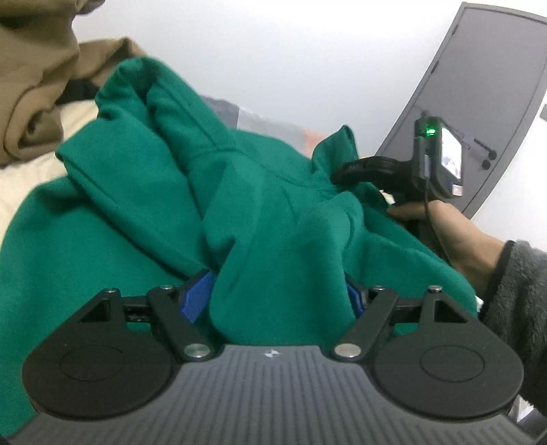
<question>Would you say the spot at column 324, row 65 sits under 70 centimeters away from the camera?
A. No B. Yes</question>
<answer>A.</answer>
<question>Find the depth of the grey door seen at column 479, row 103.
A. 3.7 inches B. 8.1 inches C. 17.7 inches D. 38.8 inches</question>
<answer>D.</answer>
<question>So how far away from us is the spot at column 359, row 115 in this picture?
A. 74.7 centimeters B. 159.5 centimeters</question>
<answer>B.</answer>
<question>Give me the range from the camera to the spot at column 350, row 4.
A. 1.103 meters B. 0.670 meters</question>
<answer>A.</answer>
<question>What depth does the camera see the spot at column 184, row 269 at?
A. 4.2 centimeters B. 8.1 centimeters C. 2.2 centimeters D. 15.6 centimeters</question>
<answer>D.</answer>
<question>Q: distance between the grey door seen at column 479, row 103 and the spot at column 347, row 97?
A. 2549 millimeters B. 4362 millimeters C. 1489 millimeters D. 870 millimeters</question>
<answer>D.</answer>
